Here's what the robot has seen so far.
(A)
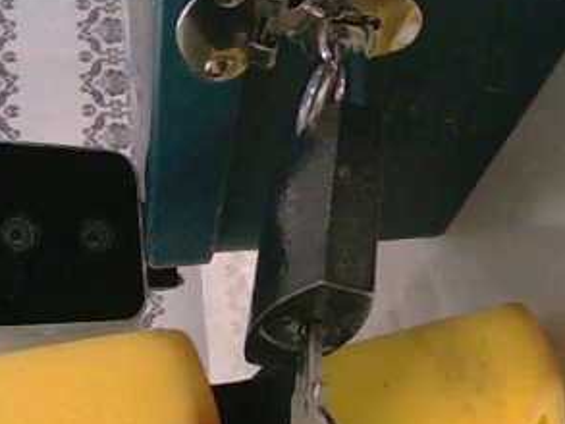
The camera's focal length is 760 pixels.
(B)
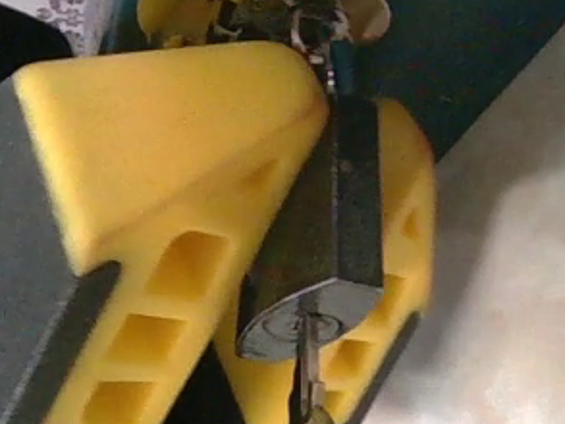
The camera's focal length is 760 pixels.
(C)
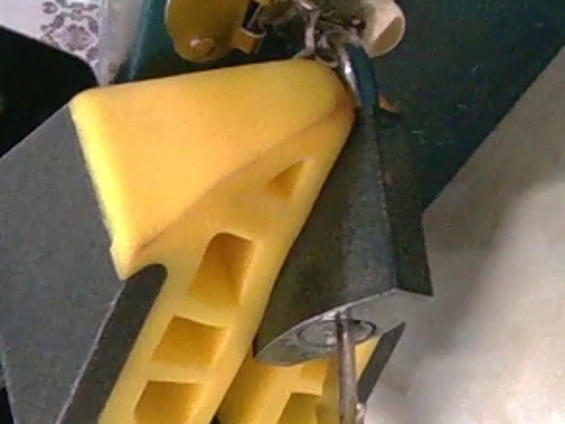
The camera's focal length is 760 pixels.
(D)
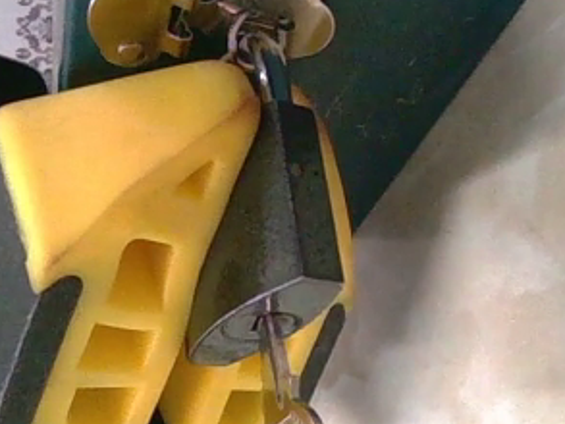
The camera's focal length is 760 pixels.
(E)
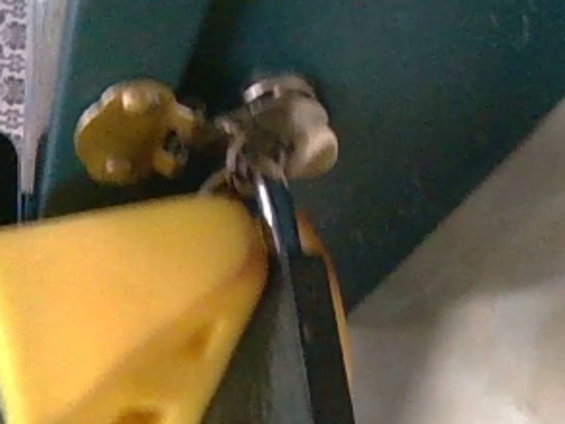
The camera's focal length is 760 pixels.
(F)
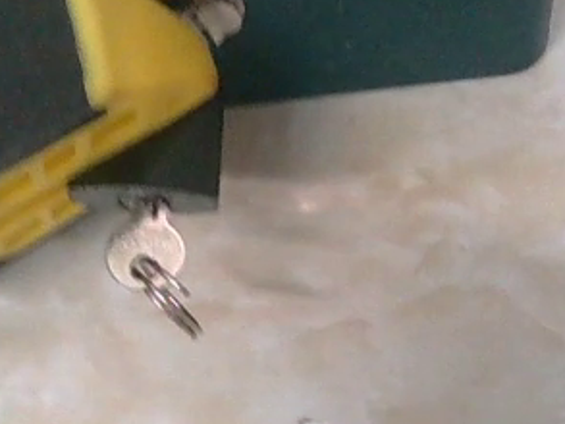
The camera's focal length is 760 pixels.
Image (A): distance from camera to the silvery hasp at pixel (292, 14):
4.5 in.
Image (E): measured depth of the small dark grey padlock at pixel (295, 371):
3.5 in.
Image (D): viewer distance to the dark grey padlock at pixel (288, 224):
3.9 in.
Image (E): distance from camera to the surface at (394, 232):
5.7 in.
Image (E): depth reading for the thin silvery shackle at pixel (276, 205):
3.9 in.
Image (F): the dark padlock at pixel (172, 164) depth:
6.5 in.
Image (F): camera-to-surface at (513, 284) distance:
7.4 in.
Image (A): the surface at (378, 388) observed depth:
5.2 in.
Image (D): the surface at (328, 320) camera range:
5.2 in.
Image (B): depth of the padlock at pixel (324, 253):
3.8 in.
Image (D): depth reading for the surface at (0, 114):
4.0 in.
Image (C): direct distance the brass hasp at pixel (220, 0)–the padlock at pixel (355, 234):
1.6 in.
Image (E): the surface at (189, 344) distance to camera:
3.7 in.
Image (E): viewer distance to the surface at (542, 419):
4.6 in.
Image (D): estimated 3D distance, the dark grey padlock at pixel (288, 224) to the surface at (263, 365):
0.8 in.
